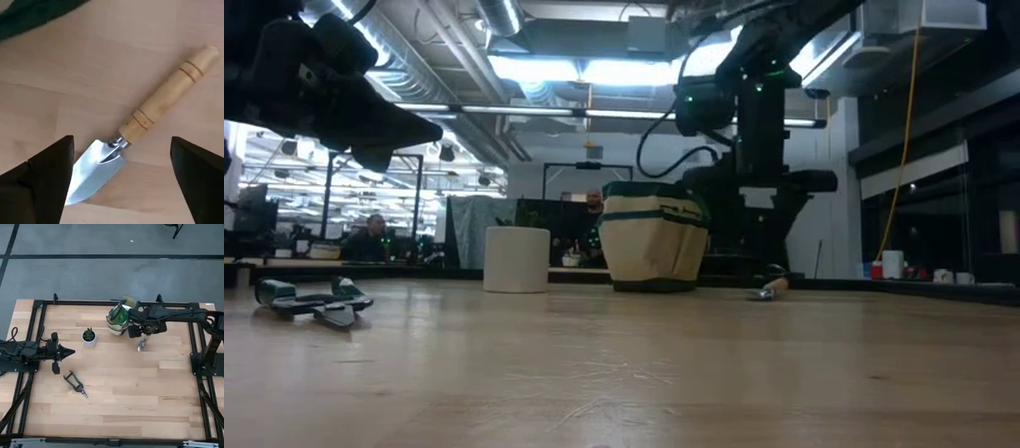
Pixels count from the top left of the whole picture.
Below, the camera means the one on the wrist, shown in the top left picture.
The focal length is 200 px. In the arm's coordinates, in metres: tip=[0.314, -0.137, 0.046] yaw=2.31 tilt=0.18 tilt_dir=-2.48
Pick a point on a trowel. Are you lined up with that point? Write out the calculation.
Trowel: at (140, 127)
Going straight down, the gripper lands at: (117, 120)
Error right in the picture ≈ 0.019 m
Error up in the picture ≈ -0.003 m
Picture right, in the arm's axes = (cos(yaw), sin(yaw)) = (cos(2.31), sin(2.31)) = (-0.674, 0.739)
Picture up, in the arm's axes = (-sin(yaw), cos(yaw)) = (-0.739, -0.674)
Move = error right · picture right + error up · picture up = 0.019 · (-0.674, 0.739) + (-0.003) · (-0.739, -0.674) = (-0.011, 0.016) m
New position = tip + move = (0.314, -0.137) + (-0.011, 0.016) = (0.303, -0.121) m
Length of the move = √((-0.011)² + 0.016²) = 0.019 m
Lined up (within 0.02 m)? 0.019 < 0.02, so yes
